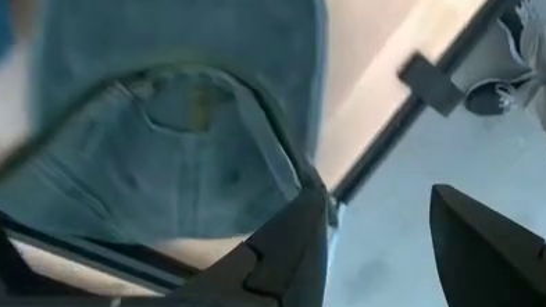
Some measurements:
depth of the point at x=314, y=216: 0.087 meters
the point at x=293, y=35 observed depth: 0.278 meters
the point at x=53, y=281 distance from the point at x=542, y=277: 0.321 meters
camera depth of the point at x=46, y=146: 0.263 meters
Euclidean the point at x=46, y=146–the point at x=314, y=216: 0.220 meters
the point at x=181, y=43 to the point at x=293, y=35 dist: 0.068 meters
